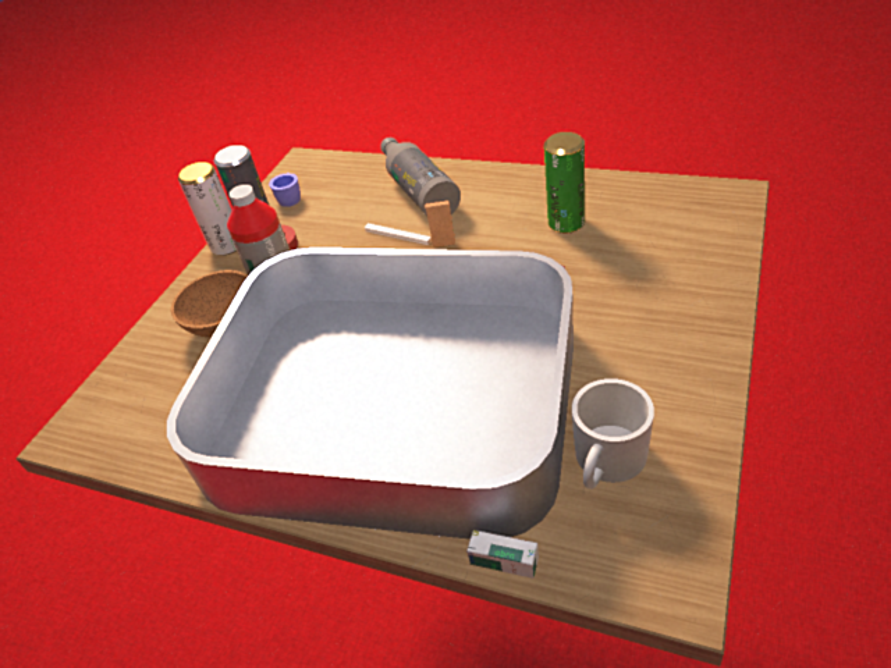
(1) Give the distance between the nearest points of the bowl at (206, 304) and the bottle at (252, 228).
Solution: 1.6 centimeters
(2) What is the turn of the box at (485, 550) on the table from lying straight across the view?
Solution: 17 deg
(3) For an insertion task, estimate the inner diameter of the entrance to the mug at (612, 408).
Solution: 6.8 centimeters
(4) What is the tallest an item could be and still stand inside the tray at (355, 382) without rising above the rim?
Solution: 8.2 centimeters
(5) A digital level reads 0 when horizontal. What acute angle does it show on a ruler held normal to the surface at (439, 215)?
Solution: 0 deg
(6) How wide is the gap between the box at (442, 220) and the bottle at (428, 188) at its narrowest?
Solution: 4.7 centimeters
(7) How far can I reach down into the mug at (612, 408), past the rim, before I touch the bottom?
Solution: 6.7 centimeters
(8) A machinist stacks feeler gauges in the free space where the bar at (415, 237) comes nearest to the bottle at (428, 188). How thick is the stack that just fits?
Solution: 3.4 centimeters
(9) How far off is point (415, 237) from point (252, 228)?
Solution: 23.3 centimeters
